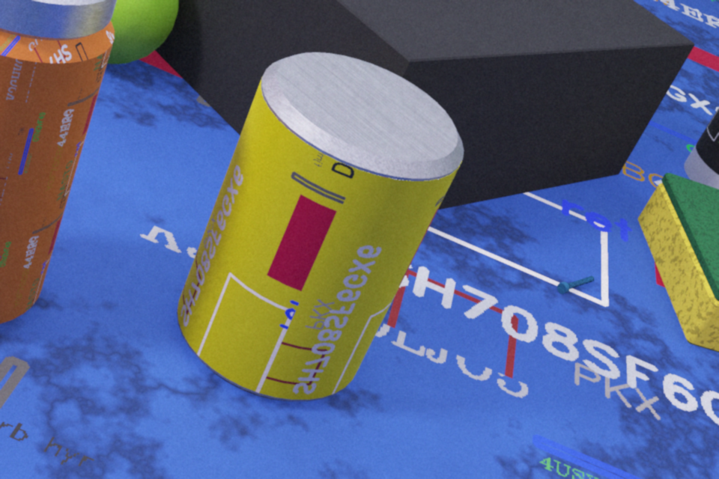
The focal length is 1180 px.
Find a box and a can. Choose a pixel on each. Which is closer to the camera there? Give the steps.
Box: at (474, 59), depth ≈ 52.3 cm
Can: at (315, 224), depth ≈ 38.6 cm
Comparison: 38.6 < 52.3
Closer to the camera: can
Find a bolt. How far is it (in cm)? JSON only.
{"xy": [566, 287], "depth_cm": 56.7}
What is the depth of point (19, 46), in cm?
34.0
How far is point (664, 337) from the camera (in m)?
0.574
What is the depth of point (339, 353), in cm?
42.3
